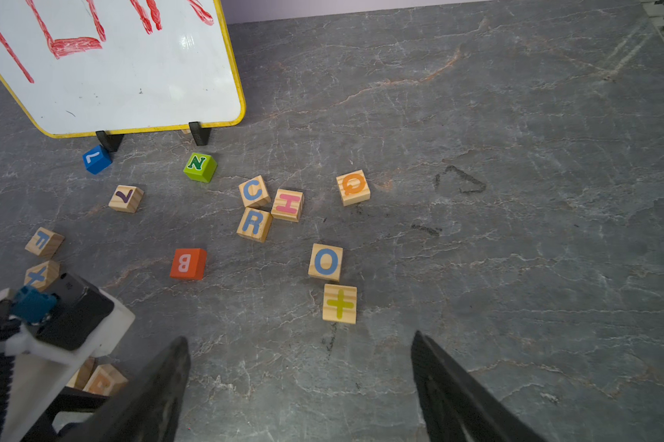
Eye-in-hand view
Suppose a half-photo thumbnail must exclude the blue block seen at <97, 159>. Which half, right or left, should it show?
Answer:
right
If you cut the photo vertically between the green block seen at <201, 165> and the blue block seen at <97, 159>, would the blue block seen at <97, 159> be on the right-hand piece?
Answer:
no
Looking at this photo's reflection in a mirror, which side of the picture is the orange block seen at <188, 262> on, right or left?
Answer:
right
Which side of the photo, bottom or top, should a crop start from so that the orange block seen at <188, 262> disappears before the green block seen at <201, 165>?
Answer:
bottom
